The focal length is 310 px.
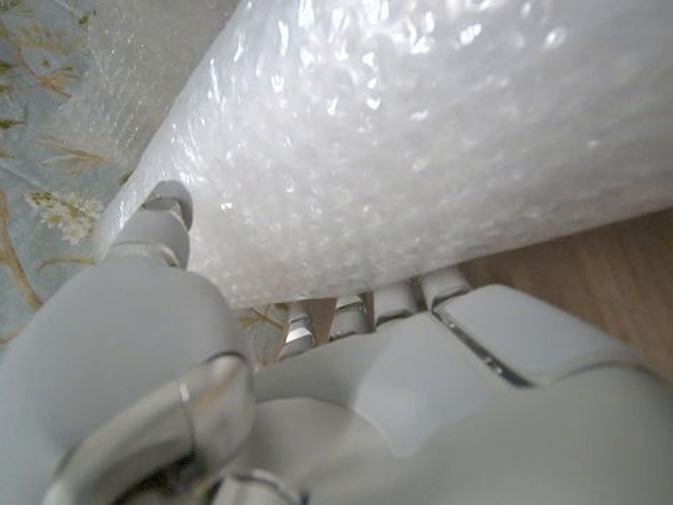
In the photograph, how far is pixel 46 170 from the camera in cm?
37.4

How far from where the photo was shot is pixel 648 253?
122 millimetres

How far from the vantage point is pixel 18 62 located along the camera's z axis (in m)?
0.446

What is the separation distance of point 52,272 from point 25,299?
0.037m

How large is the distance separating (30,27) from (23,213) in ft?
1.349

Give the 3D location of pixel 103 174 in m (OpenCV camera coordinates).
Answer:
(-0.343, -0.105, 0.421)

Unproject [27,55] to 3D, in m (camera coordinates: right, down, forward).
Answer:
(-0.512, -0.301, 0.465)

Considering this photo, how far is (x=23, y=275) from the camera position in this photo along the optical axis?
0.298 metres

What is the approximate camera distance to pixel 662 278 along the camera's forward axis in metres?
0.116

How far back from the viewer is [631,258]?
0.126m

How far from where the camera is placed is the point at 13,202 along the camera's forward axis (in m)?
0.328

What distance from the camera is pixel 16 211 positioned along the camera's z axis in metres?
0.325

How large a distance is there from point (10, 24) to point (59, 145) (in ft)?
0.934

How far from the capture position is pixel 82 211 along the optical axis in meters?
0.373

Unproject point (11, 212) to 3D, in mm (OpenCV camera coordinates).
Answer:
(-380, -43, 322)
